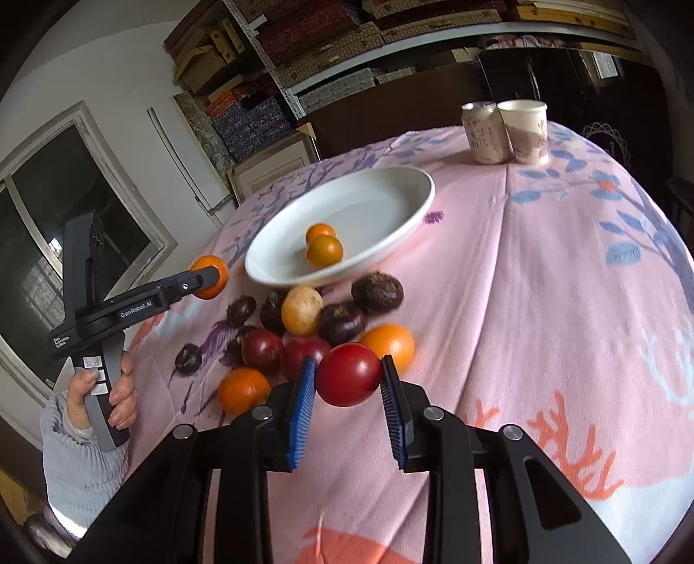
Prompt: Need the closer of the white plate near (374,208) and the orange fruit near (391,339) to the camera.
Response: The orange fruit

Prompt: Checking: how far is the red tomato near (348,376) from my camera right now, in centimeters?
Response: Around 10.6 centimeters

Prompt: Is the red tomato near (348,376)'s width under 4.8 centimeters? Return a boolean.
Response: True

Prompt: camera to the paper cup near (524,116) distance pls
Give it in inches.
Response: Around 8.7 inches

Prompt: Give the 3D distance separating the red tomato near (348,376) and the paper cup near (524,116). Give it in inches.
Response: Around 14.0 inches

